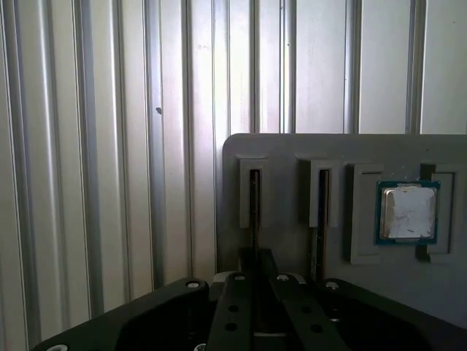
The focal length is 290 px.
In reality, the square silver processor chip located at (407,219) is 3.2 cm wide.
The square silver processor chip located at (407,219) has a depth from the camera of 16.0 cm.
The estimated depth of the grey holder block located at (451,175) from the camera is 16.2 cm.
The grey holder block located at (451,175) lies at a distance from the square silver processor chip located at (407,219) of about 3.6 cm.
